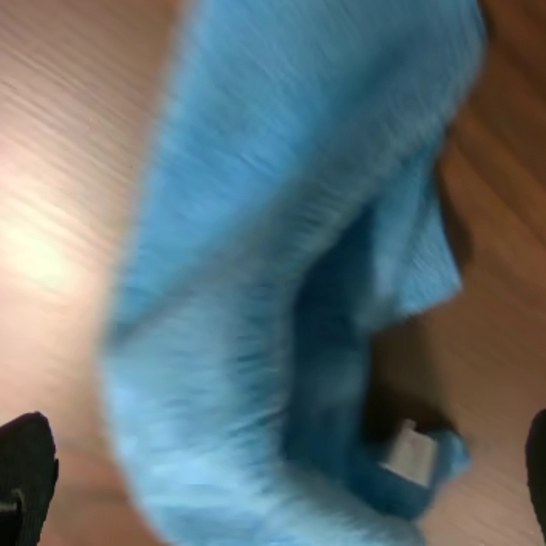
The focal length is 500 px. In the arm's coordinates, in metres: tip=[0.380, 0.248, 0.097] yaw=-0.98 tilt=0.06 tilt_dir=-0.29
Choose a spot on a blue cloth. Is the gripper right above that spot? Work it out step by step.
Blue cloth: at (289, 253)
Where the gripper would land: (272, 287)
Offset right in the picture ≈ 0.006 m
Offset up in the picture ≈ 0.009 m
Picture right, in the arm's axes = (cos(yaw), sin(yaw)) = (cos(-0.98), sin(-0.98)) = (0.557, -0.830)
Picture up, in the arm's axes = (-sin(yaw), cos(yaw)) = (0.830, 0.557)
Move = offset right × picture right + offset up × picture up = 0.006 × (0.557, -0.830) + 0.009 × (0.830, 0.557) = (0.011, 0.000) m
Goal = tip + move = (0.380, 0.248) + (0.011, 0.000) = (0.391, 0.248) m
Distance to move = √(0.011² + 0.000²) = 0.011 m
Lined up (within 0.02 m)? 0.011 < 0.02, so yes
